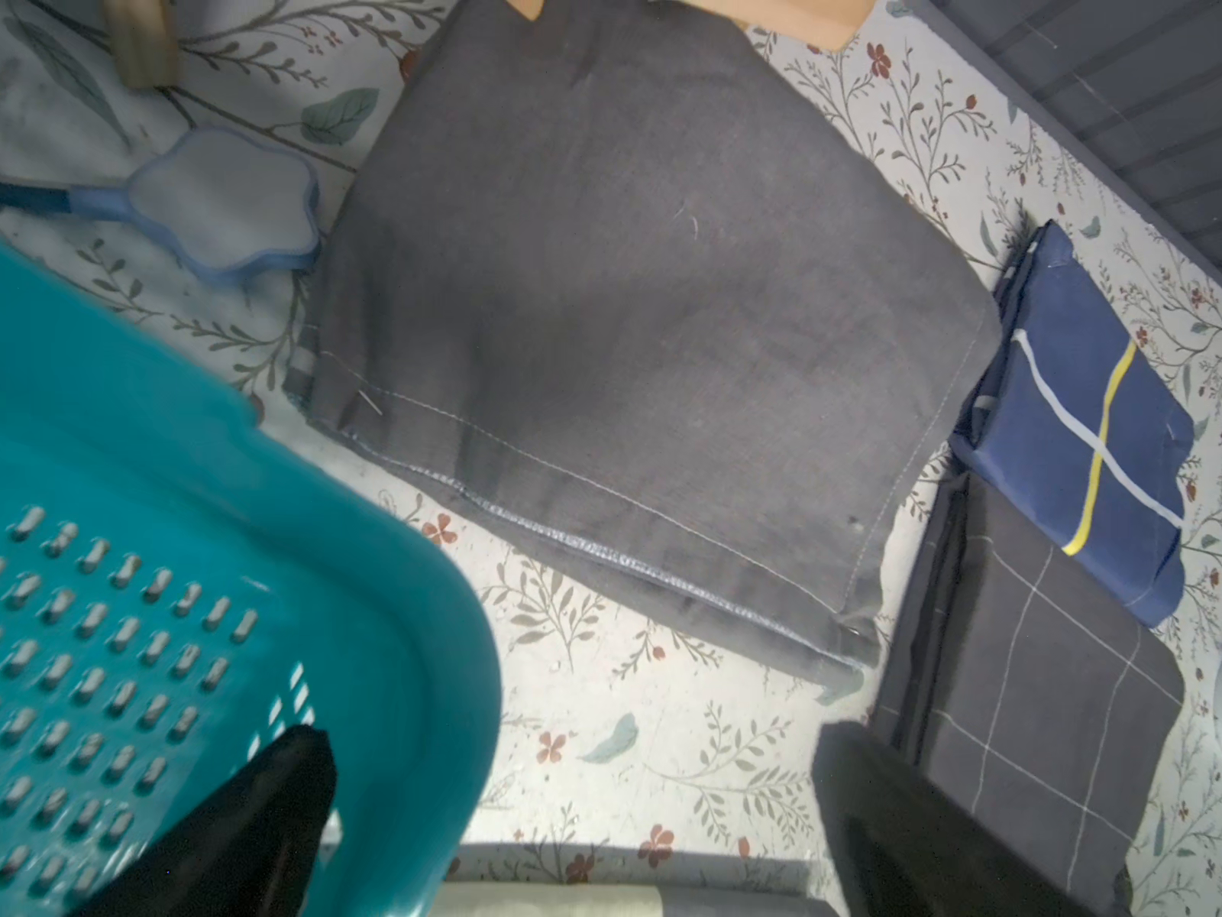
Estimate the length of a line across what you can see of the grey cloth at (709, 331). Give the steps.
Real size ~ 25.1 cm
Edges: (373, 150), (932, 451)
Size in the image = sqrt((932 - 373)**2 + (451 - 150)**2) = 635 px
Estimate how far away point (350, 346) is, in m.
0.154
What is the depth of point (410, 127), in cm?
15.2
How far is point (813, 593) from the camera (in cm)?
21.7
